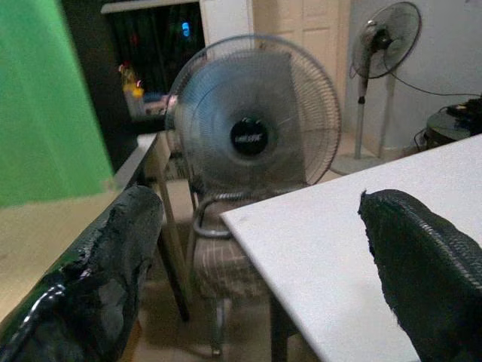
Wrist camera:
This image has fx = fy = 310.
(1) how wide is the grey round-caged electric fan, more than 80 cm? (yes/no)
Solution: No
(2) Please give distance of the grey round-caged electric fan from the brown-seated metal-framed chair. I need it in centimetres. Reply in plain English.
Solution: The distance of the grey round-caged electric fan from the brown-seated metal-framed chair is about 34.7 cm.
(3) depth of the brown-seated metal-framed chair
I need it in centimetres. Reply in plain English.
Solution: The range from the camera to the brown-seated metal-framed chair is 75.6 cm.
